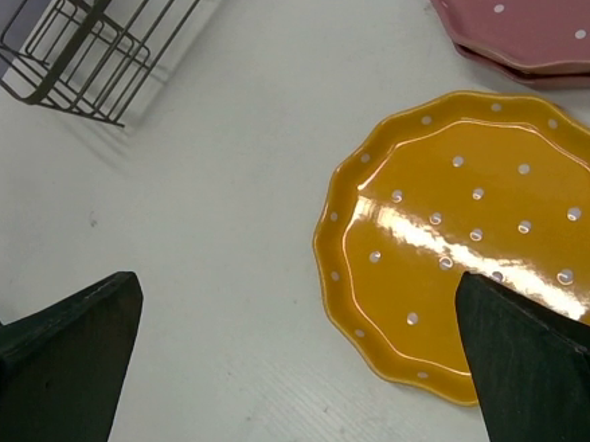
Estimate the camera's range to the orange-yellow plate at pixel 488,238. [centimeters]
I'd estimate 32.8 cm.

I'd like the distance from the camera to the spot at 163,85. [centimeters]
51.1 cm from the camera.

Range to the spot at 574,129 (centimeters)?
Looks like 31.0 cm.

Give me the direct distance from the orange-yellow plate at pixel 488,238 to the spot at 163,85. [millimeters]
It's about 339 mm.

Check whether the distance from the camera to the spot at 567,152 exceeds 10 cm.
yes

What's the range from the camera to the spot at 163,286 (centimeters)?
44.3 cm from the camera.

